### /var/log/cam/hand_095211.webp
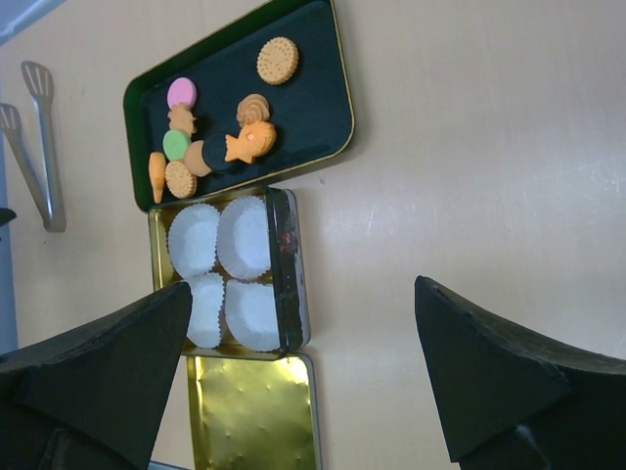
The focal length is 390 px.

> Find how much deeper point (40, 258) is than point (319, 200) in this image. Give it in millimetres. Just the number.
250
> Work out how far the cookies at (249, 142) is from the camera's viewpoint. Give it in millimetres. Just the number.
410
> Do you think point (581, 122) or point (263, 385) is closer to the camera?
point (581, 122)
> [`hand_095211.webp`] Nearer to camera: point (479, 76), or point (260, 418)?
point (479, 76)
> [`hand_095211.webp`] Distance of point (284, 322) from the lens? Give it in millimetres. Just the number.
371
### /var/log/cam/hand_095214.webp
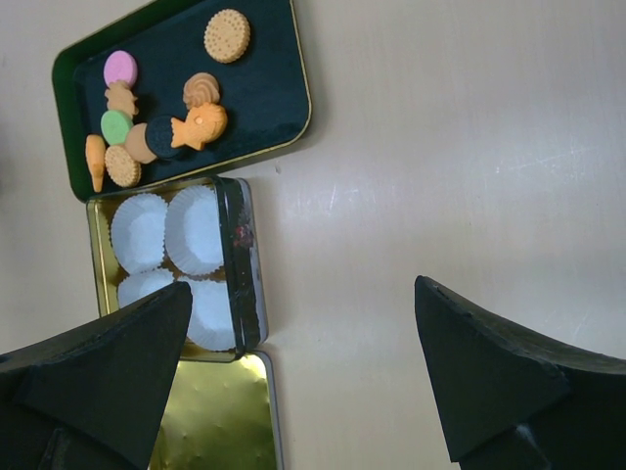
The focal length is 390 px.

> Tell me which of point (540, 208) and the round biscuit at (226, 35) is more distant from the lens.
round biscuit at (226, 35)
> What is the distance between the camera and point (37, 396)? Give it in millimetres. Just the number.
67
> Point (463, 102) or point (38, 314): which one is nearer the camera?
point (463, 102)
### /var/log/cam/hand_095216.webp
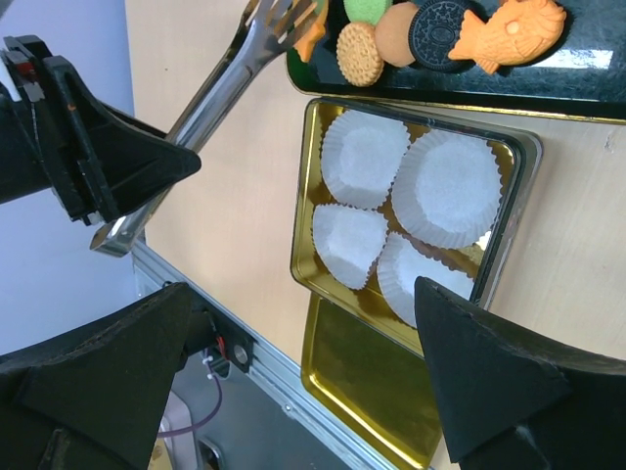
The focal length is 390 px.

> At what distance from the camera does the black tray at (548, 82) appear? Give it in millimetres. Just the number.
237
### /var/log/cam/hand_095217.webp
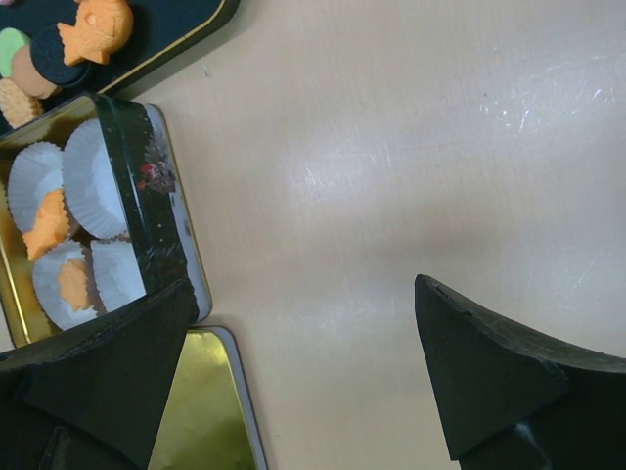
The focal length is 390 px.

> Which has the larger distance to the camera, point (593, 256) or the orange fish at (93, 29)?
orange fish at (93, 29)
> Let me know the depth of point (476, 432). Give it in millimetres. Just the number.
93
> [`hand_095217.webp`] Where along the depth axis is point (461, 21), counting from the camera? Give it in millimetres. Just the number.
202
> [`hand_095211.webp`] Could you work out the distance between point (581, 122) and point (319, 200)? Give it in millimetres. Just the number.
232
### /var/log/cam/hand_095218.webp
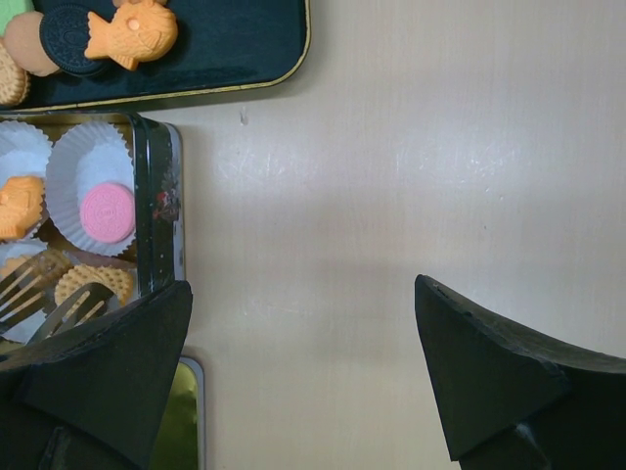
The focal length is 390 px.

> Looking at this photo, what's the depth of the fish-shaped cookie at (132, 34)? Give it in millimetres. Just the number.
253
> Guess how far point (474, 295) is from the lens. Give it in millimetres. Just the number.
261
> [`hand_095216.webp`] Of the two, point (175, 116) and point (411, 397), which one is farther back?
point (175, 116)
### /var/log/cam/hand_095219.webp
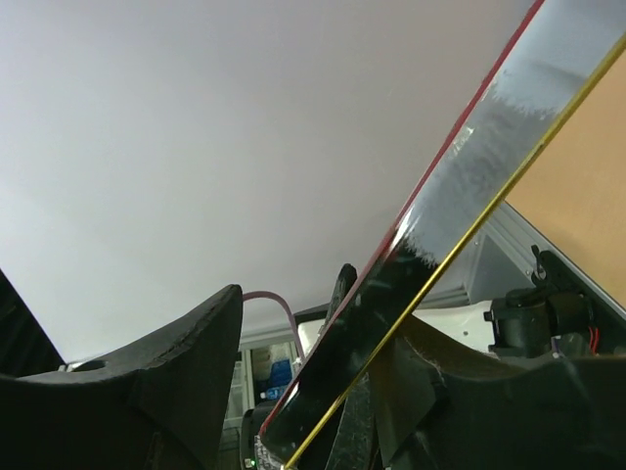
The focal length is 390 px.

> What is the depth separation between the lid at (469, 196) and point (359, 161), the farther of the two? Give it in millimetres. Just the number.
603
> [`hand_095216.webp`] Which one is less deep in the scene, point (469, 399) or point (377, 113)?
point (469, 399)
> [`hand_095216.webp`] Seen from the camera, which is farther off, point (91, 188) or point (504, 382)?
point (91, 188)
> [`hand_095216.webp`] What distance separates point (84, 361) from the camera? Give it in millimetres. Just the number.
80
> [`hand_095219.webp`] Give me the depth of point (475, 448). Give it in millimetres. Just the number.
50
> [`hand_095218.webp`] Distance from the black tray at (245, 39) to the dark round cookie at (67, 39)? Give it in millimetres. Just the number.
121
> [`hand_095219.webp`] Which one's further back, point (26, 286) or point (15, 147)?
point (26, 286)
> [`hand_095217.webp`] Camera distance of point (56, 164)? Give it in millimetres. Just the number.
329
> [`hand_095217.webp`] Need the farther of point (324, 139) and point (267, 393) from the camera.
point (267, 393)
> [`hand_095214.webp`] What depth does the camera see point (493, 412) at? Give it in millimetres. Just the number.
83
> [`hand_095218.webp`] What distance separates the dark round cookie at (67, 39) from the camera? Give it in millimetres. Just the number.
260
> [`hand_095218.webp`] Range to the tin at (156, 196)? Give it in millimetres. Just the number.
250
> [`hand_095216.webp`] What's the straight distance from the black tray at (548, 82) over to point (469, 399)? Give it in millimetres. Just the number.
223
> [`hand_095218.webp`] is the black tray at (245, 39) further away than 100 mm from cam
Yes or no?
yes
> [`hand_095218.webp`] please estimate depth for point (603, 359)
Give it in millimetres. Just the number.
72
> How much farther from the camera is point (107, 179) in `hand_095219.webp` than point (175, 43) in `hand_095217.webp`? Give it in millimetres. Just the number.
363
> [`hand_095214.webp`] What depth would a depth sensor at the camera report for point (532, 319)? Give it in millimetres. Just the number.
301
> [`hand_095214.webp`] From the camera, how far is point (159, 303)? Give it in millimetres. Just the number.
120
